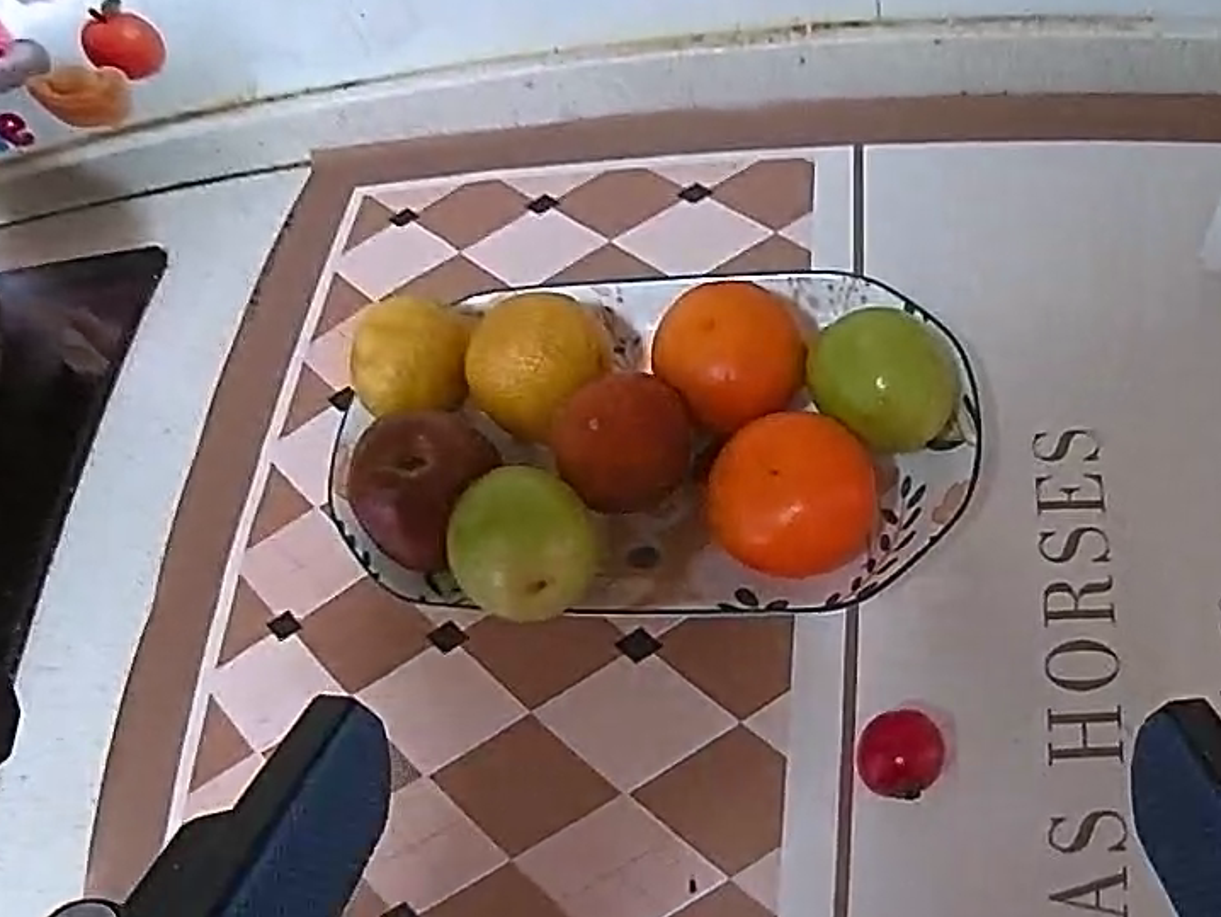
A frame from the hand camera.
Reading the picture downward from its upper edge, which comes last, the dark orange at column 786, row 485 or the red apple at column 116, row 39?
the dark orange
If the red apple were nudged slightly to the right from the camera's view, would the red apple and the dark orange at column 786, row 485 end up further apart or closer together?
closer together
One statement says the red apple is right of the image centre; another says it is left. Which should be accepted, the second or the first?
the second
If you convert top-origin pixel y to y-up coordinates using y' = height - y, which has the larger y', the red apple or the green fruit at column 881, row 378?
the red apple
